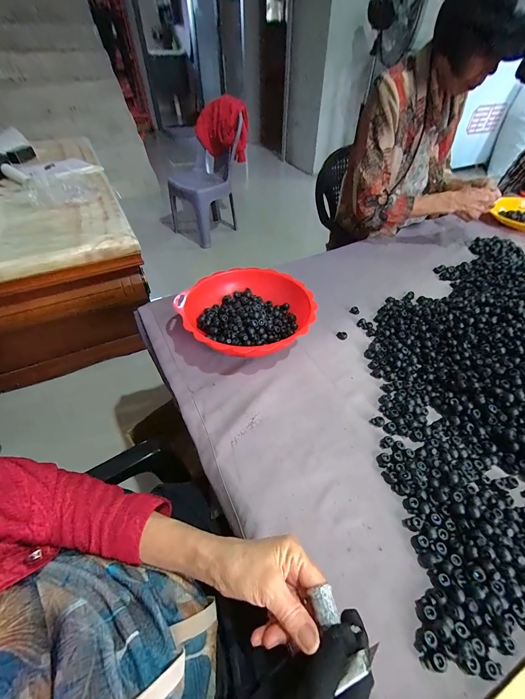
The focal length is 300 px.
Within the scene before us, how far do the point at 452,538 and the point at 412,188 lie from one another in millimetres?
1012

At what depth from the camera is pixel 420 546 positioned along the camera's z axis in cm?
34.0

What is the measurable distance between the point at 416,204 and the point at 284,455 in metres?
0.770

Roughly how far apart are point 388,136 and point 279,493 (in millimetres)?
882

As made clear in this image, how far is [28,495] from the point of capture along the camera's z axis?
0.276 m

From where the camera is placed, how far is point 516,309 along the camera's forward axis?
52.2 cm

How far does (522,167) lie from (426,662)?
2.154 meters

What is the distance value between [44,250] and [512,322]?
49.25 inches

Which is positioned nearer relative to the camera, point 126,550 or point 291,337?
point 126,550

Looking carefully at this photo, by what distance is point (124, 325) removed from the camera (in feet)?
4.043

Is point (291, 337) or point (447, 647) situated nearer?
point (447, 647)

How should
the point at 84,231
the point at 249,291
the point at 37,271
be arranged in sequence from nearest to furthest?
the point at 249,291
the point at 37,271
the point at 84,231

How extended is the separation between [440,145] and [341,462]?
1.008 meters

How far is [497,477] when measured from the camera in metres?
0.398

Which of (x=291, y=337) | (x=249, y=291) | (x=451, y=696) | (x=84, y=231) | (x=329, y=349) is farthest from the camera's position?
(x=84, y=231)

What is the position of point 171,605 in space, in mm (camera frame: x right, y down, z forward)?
(-86, 243, 275)

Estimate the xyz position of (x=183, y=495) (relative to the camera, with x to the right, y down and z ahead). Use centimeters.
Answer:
(-12.8, 23.7, 47.5)

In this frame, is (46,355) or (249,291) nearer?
(249,291)

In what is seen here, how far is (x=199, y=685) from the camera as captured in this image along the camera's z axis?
244mm

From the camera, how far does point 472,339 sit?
526 mm

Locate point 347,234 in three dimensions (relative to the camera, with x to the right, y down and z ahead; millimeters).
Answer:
(290, -387, 1027)

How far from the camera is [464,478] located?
1.284 feet

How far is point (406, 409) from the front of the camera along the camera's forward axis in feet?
1.525
